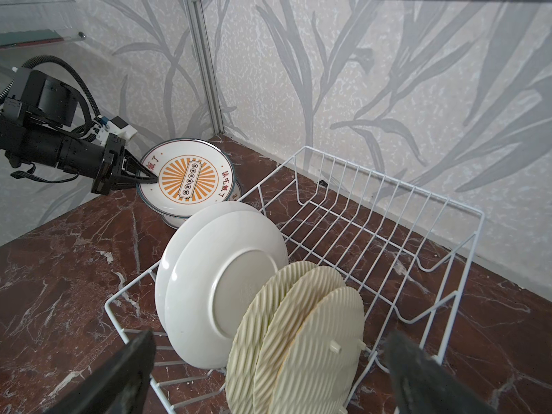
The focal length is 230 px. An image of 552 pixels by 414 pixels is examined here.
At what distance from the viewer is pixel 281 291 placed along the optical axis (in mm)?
243

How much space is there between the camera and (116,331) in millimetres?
374

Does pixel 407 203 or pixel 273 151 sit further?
pixel 273 151

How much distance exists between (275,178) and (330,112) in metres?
0.204

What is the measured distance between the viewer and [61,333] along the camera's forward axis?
1.226 feet

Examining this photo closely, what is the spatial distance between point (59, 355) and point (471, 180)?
2.428 feet

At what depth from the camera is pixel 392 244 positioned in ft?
1.550

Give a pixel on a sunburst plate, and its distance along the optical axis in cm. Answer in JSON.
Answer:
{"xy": [191, 174], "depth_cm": 52.9}

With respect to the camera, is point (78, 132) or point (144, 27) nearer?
point (78, 132)

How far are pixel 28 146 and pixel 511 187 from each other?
29.82 inches

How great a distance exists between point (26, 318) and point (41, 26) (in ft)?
1.638

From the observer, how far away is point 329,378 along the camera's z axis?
22.8cm

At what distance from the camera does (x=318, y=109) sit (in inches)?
22.26

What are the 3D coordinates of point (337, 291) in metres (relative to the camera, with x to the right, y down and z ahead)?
(0.065, 0.083, 0.248)

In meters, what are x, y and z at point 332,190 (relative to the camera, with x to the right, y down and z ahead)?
(0.143, -0.038, 0.597)

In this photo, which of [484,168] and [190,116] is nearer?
[484,168]

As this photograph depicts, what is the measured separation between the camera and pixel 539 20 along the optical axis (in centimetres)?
29.8

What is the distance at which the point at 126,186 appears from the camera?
17.14 inches
